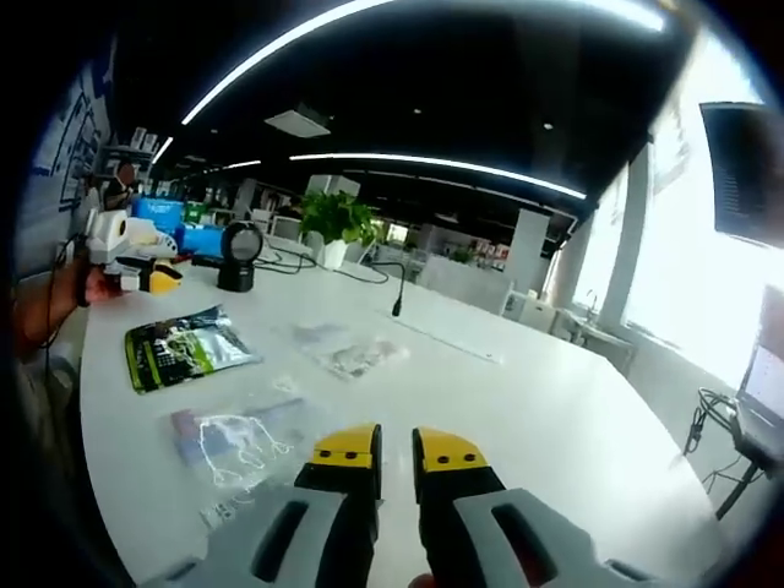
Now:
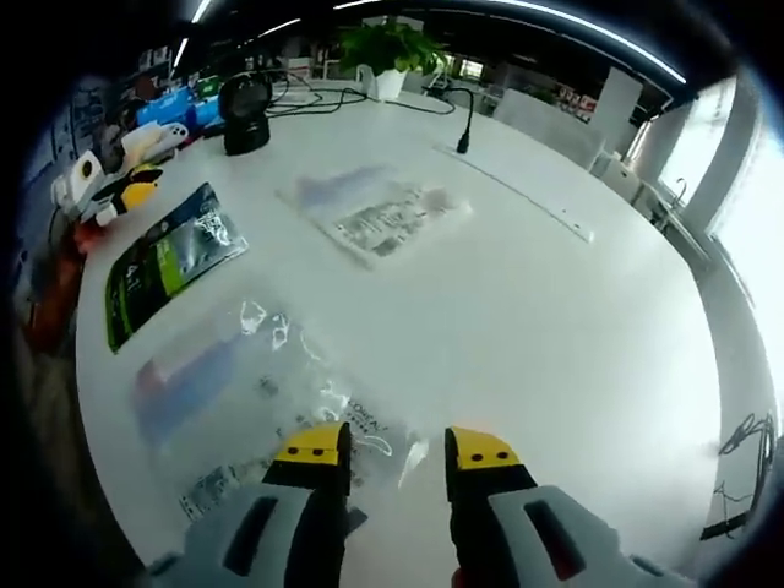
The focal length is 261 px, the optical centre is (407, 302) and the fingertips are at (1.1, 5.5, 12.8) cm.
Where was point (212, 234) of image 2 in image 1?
[233, 343]
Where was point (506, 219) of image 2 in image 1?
[433, 357]
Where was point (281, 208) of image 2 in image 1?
[280, 340]
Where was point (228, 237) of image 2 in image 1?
[247, 349]
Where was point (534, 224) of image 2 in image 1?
[454, 358]
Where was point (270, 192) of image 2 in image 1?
[267, 327]
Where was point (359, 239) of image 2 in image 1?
[339, 367]
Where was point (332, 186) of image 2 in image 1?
[313, 332]
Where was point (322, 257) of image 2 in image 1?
[317, 376]
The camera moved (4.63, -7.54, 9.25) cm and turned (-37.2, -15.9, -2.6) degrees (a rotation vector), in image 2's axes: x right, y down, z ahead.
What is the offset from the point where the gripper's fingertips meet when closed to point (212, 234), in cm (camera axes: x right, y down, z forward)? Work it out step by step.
In image 1: (233, 343)
Lens distortion: too large to triangulate
Depth ~ 17.5 cm
Right of the camera ~ -17.1 cm
Down from the camera ~ -5.9 cm
From the fingertips = (right, down, depth) - fingertips = (-17.1, -5.9, 17.5) - (1.1, 5.5, 12.8) = (-18.2, -11.4, 4.7) cm
Between the fingers? no
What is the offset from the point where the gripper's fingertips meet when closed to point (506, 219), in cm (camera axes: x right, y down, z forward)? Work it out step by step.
In image 1: (433, 357)
Lens distortion: too large to triangulate
Depth ~ 27.2 cm
Right of the camera ~ 11.4 cm
Down from the camera ~ -9.4 cm
From the fingertips = (right, down, depth) - fingertips = (11.4, -9.4, 27.2) - (1.1, 5.5, 12.8) = (10.3, -14.9, 14.4) cm
Between the fingers? no
